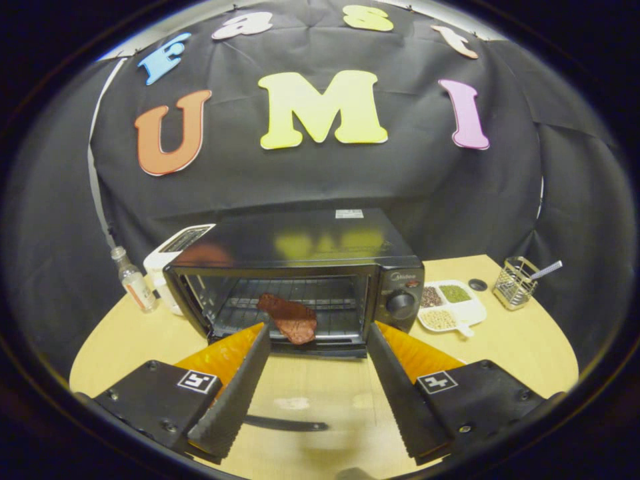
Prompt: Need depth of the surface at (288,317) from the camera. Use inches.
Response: I'd estimate 12.1 inches.

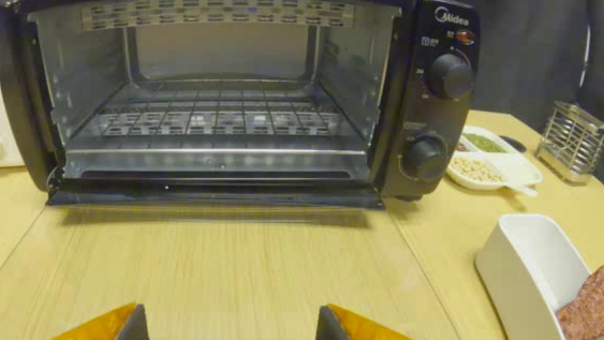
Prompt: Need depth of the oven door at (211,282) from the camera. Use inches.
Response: I'd estimate 8.2 inches.

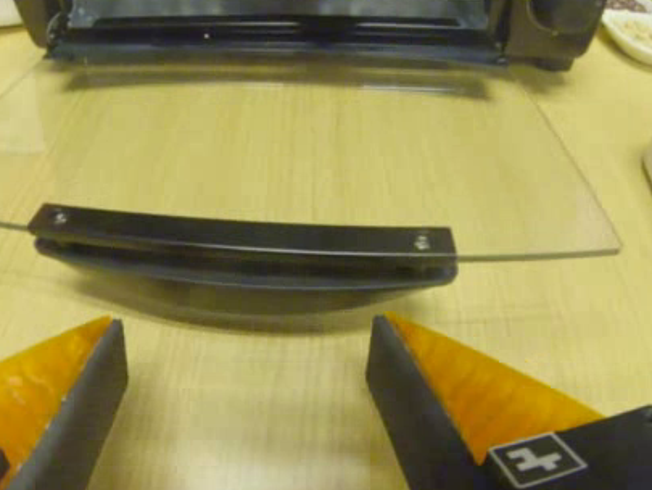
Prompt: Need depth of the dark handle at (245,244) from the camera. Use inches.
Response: I'd estimate 6.1 inches.

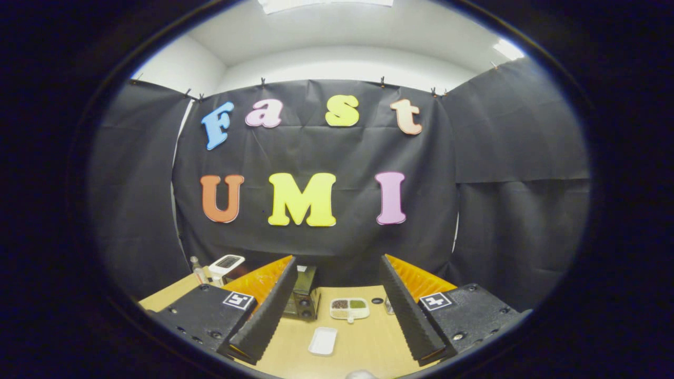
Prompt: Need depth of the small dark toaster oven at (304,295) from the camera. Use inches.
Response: I'd estimate 17.4 inches.

